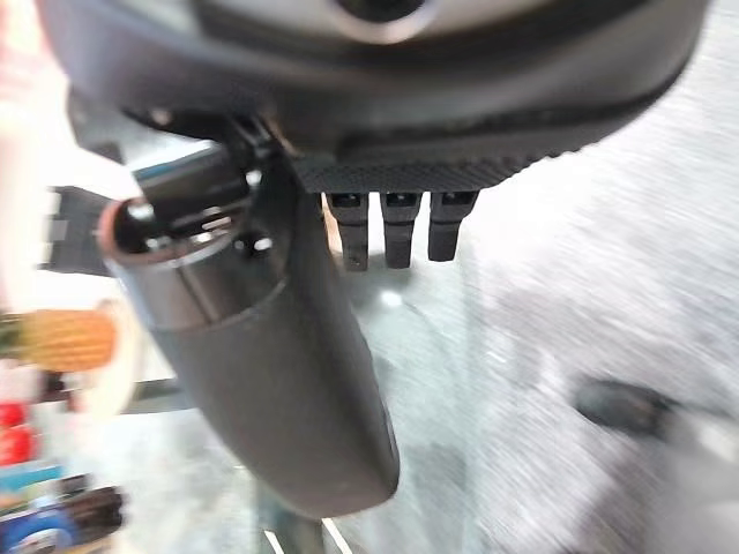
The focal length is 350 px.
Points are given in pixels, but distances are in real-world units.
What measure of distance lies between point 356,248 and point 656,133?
0.650 metres

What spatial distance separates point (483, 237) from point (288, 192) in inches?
25.92

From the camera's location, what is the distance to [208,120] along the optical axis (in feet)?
0.166

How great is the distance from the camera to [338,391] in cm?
8.1

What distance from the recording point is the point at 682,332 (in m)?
0.503

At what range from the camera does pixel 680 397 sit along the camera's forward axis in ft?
1.628

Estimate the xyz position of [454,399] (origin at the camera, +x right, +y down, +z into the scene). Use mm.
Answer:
(163, 214, 656)

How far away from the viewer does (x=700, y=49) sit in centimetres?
52.6

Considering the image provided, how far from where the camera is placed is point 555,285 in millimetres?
594

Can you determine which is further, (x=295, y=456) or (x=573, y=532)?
(x=573, y=532)

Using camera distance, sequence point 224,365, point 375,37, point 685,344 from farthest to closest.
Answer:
point 685,344 → point 224,365 → point 375,37

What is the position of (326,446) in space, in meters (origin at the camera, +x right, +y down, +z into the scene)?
(-0.010, 0.039, 0.085)

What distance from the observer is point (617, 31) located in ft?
0.136

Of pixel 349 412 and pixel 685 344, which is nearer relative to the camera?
pixel 349 412

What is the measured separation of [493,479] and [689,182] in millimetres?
559

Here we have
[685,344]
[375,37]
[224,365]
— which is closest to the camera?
[375,37]

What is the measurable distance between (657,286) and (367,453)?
61.4cm

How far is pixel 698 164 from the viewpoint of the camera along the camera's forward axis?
0.514m

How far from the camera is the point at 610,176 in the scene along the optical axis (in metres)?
0.574

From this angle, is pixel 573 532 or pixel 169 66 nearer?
pixel 169 66

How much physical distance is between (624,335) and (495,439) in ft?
0.875

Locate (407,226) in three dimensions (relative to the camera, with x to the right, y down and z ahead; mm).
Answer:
(15, -24, 138)

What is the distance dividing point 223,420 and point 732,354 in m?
0.668
